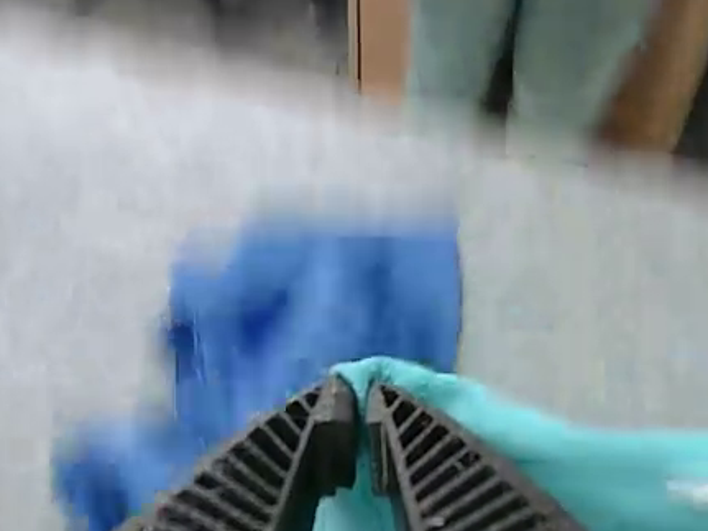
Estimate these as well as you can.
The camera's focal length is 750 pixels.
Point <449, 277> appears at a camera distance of 37 cm.
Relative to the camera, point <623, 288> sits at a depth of 37 cm.
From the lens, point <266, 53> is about 159 cm away.
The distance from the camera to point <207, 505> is 10 cm.
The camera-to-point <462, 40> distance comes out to 86 cm.
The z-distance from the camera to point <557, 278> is 38 cm.
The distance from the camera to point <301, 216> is 41 cm.
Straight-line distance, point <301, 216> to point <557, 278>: 14 cm.
